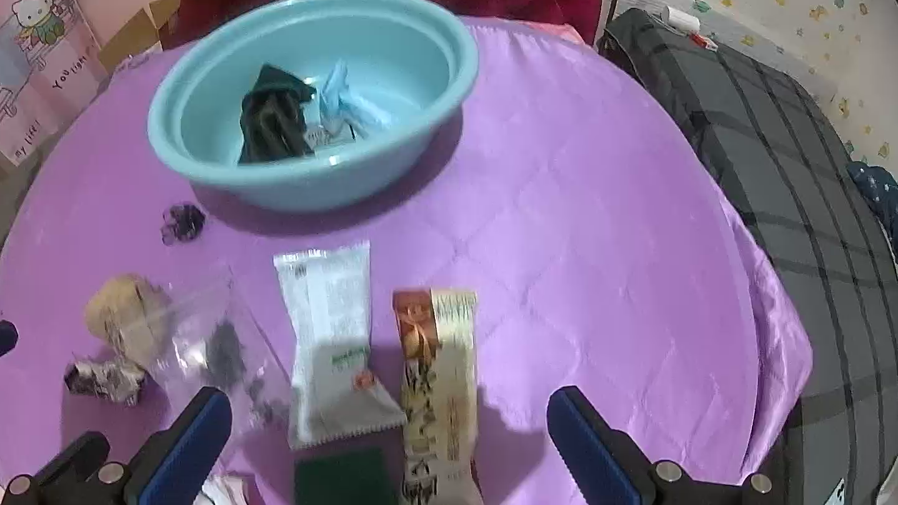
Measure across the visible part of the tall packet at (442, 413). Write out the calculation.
Actual size ≈ 4.2 cm
Opposite edges: (407, 416), (477, 412)
Size in the image = √((477 − 407)² + (416 − 412)²) = 70 px
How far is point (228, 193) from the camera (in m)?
0.323
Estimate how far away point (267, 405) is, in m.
0.242
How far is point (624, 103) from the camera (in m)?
0.342
